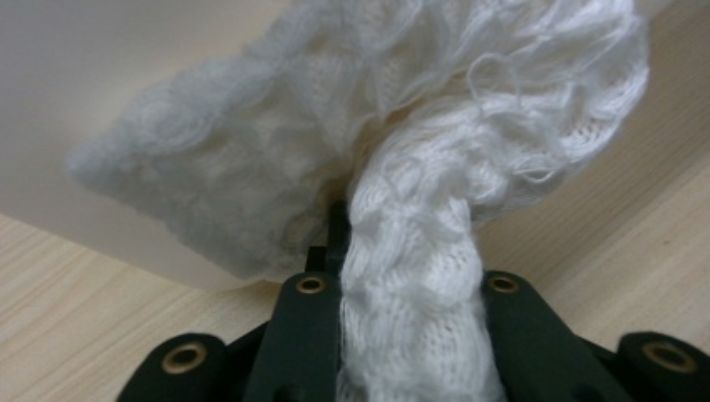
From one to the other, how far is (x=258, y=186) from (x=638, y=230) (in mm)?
127

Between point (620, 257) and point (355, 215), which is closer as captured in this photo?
point (355, 215)

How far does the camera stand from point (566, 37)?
0.262ft

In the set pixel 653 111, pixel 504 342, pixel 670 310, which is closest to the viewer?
pixel 504 342

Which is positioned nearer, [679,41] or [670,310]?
[670,310]

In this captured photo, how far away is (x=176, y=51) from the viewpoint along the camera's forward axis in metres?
0.212

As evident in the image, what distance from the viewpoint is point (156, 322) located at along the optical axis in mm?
147

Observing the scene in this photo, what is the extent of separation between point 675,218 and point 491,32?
0.332ft

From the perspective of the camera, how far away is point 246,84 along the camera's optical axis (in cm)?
7.5

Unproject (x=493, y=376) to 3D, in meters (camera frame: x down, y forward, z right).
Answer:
(0.029, 0.061, 0.023)

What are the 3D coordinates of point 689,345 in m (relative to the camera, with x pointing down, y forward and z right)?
(0.024, 0.060, 0.056)

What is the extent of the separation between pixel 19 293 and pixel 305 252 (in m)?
0.155

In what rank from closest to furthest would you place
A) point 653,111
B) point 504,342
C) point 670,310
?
point 504,342
point 670,310
point 653,111

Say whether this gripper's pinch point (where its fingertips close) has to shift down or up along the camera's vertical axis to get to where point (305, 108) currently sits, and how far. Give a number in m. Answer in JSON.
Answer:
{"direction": "up", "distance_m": 0.028}

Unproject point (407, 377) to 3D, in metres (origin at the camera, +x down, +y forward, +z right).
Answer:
(0.029, 0.060, 0.009)

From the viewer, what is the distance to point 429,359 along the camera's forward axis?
61mm

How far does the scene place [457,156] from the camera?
0.079m

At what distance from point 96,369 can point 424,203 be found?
0.150m

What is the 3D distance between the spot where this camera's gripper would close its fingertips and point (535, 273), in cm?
5.7

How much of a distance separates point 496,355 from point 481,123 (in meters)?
0.049

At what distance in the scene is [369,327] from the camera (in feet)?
0.217

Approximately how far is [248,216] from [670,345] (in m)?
0.088

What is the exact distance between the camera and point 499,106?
0.268 ft

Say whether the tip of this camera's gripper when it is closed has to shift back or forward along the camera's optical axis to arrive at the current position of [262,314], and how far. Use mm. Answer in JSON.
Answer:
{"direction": "forward", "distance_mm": 24}

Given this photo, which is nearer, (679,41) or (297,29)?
(297,29)

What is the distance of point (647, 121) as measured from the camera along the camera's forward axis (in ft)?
0.468

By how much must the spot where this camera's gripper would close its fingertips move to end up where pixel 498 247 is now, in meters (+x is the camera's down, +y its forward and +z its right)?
(0.009, 0.019, 0.043)
